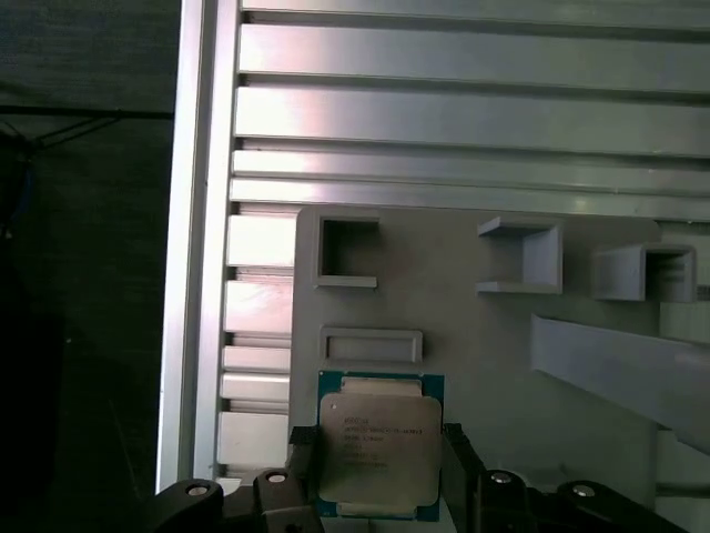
Prompt: Point (107, 63) vs point (526, 204): is the first one nearer the camera? Reply YES or NO.
Response: NO

Prompt: how about point (595, 44), is it farther than 20 cm from the camera
Reply YES or NO.
Response: YES

Prompt: i need the depth for point (509, 353)
A rough figure will do. Reply in plain English.
Response: The depth of point (509, 353) is 26 cm.

Prompt: Could you estimate how far point (103, 237) is from the camera? A rough figure will do. Reply in plain English.
Response: Along the camera's viewing axis, point (103, 237) is 113 cm out.

Prompt: Looking at this photo, would you say point (579, 132) is nearer to the camera than point (423, 404)? Reply YES or NO.
Response: NO

